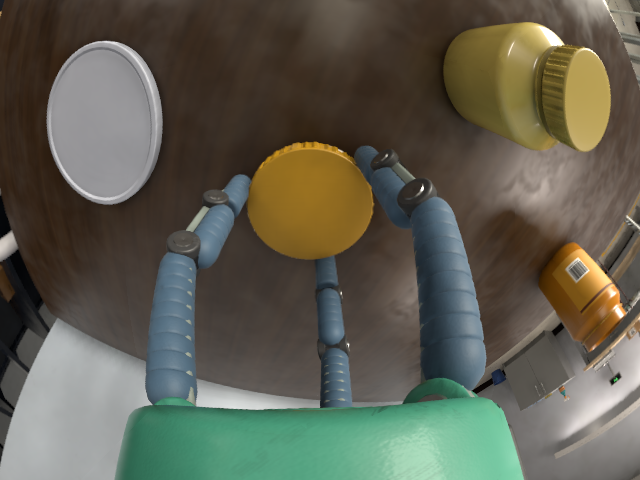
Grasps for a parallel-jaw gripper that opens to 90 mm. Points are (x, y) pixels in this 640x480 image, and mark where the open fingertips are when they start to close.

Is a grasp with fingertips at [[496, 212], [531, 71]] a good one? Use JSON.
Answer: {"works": false, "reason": "finger_hits_object"}

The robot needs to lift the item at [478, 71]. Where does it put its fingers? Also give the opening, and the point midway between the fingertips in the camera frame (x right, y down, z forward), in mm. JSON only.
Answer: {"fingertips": [[536, 161], [538, 14]], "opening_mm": 90, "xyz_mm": [123, -84, 79]}

